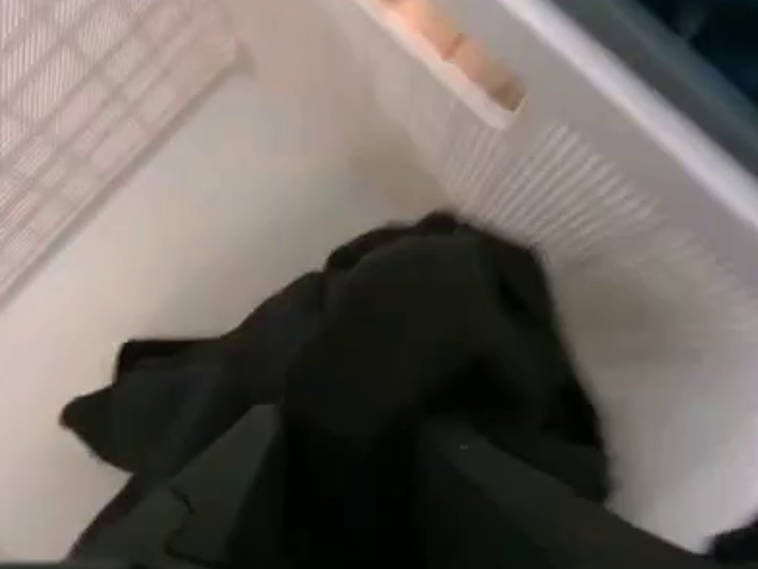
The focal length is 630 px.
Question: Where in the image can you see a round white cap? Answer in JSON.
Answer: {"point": null}

Question: How far do the arm's fingertips sit from the black cloth seen at 364,420? Give it in meters. Answer in JSON.
Answer: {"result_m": 0.011}

